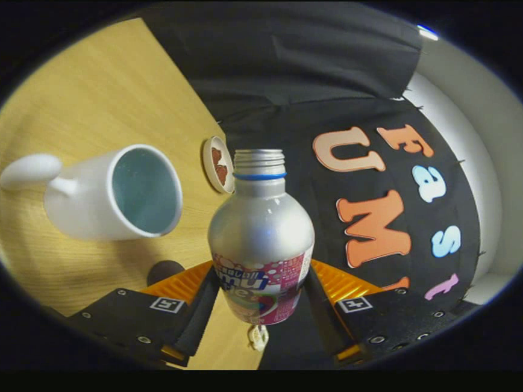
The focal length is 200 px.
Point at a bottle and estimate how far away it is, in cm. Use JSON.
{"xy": [261, 227], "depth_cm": 9.4}
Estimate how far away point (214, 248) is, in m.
0.10
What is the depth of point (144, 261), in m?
0.22
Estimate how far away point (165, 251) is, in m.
0.27
